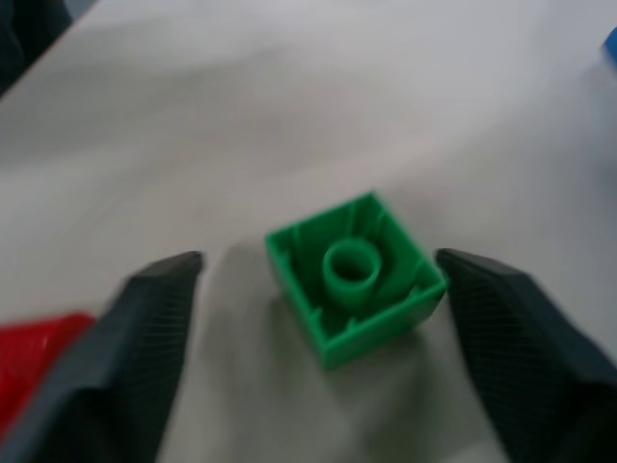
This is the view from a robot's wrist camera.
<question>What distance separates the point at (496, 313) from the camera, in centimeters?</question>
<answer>I'd estimate 7 centimeters.</answer>
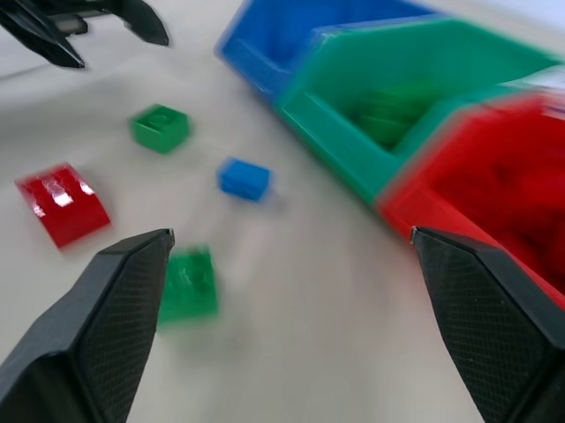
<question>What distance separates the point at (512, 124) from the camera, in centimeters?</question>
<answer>I'd estimate 19 centimeters.</answer>
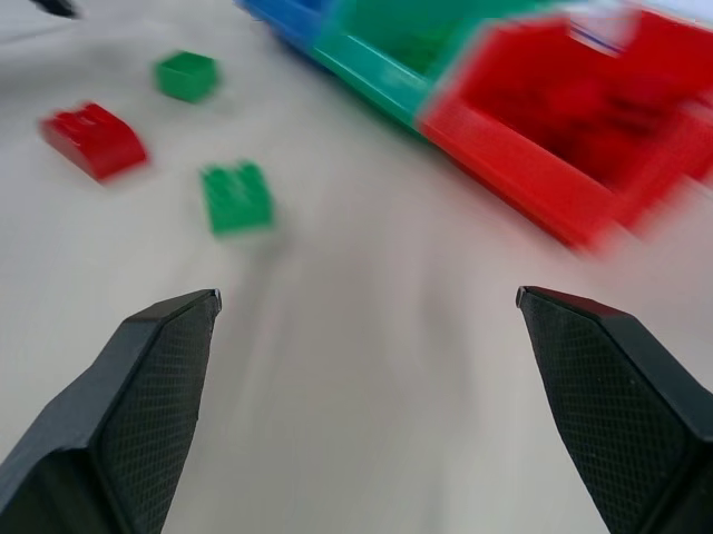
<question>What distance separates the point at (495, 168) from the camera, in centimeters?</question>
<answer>I'd estimate 23 centimeters.</answer>
